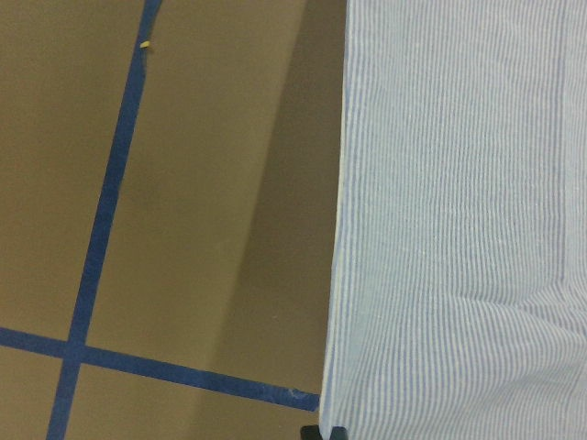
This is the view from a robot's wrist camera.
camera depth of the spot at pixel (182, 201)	24 centimeters
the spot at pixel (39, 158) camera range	23 centimeters
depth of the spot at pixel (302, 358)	24 centimeters
